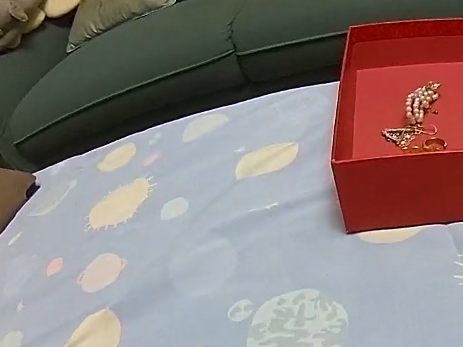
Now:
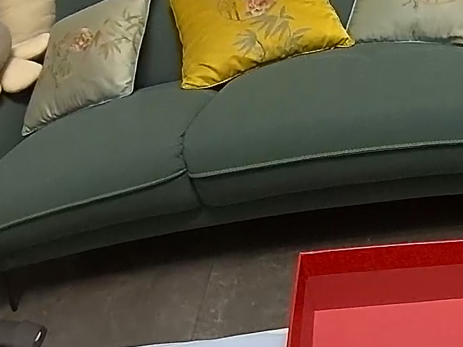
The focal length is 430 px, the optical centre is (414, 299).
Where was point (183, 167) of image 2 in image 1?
[232, 48]
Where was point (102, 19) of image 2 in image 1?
out of view
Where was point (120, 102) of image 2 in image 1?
[165, 10]
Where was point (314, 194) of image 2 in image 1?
hidden
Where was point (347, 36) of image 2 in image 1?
out of view
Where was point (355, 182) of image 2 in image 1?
hidden
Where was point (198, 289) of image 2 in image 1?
hidden
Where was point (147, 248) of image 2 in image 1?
hidden
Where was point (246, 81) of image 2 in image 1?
out of view
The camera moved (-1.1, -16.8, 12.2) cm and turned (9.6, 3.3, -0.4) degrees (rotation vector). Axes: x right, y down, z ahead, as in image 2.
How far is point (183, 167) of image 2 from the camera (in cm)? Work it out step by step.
Match in image 1: (232, 48)
Lens distortion: too large to triangulate
Estimated depth: about 65.5 cm
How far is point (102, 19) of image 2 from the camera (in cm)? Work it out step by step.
Match in image 1: out of view, so can't triangulate
Estimated depth: about 74.0 cm
